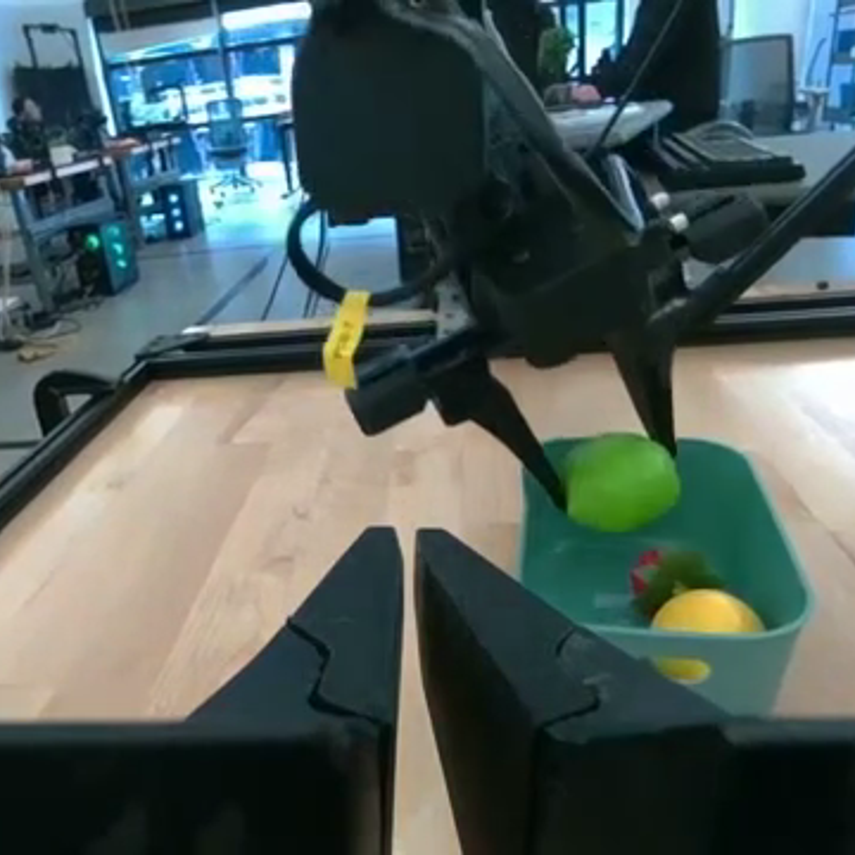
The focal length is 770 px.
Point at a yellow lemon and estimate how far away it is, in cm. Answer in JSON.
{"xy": [701, 609], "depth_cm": 29.0}
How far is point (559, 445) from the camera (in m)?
0.368
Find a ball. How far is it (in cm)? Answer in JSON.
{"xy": [623, 466], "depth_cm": 32.4}
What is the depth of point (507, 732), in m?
0.067
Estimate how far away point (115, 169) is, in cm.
460.9
